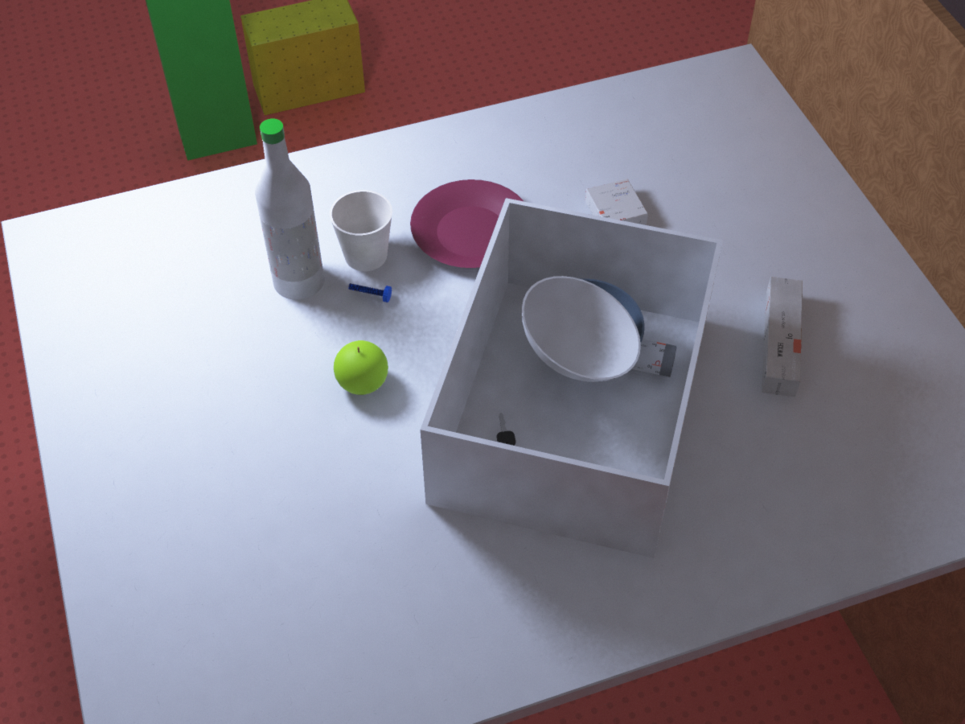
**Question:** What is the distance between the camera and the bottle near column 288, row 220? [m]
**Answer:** About 1.73 metres.

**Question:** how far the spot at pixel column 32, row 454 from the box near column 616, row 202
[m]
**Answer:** About 1.48 metres.

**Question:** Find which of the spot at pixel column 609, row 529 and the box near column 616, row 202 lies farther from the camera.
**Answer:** The box near column 616, row 202.

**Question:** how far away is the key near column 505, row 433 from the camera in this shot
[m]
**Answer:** About 1.71 metres.

